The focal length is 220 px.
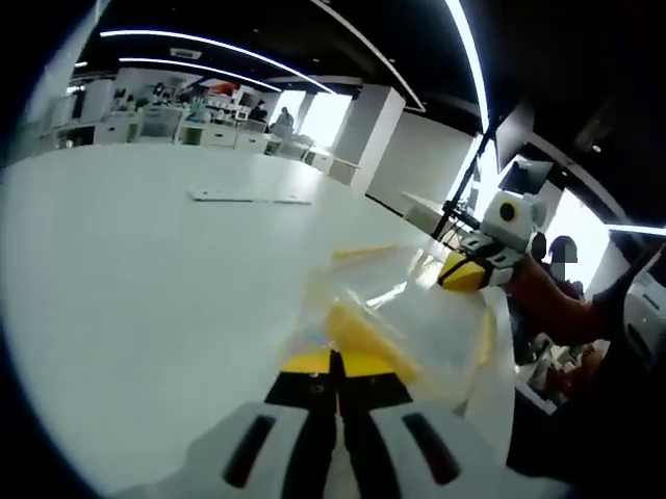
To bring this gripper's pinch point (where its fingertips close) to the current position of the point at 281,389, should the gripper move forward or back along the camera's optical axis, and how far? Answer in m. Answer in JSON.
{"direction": "back", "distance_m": 0.055}

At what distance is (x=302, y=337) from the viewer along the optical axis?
0.19 meters

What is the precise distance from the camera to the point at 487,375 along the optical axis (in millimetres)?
211

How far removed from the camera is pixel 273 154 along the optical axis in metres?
2.48

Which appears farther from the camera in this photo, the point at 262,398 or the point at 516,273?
the point at 516,273

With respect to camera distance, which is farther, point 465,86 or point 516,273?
point 465,86

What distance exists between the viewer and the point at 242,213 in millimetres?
353

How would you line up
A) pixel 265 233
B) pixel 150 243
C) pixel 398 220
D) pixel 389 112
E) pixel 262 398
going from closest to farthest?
pixel 262 398, pixel 150 243, pixel 265 233, pixel 398 220, pixel 389 112

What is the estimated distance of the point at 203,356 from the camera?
0.13 meters

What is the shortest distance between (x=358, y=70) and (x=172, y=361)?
206.38 inches

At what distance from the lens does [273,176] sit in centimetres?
66.4

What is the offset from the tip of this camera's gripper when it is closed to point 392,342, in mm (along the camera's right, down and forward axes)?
(32, -1, -18)

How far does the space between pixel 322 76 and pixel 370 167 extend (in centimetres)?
295.4

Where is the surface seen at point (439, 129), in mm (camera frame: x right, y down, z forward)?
(2384, -2779, 4131)

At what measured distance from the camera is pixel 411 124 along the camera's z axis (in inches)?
176.71

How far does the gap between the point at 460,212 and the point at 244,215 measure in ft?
2.85

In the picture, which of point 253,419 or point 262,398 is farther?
point 262,398

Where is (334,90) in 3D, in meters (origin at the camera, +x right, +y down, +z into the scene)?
(-0.073, -4.475, 5.024)

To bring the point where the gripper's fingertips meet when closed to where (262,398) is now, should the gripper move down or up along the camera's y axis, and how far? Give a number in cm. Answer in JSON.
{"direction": "down", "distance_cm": 5.4}

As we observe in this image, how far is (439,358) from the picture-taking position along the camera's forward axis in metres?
0.11

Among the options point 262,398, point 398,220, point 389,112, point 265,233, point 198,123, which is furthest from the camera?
point 389,112

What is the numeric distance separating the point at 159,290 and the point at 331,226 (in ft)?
1.18

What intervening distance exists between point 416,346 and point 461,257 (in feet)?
0.46

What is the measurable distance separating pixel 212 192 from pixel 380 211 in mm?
592

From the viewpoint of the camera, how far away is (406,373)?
3.79 inches

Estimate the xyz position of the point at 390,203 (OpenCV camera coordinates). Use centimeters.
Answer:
(127.6, -108.7, 502.9)

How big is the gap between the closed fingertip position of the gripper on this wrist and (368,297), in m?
0.03
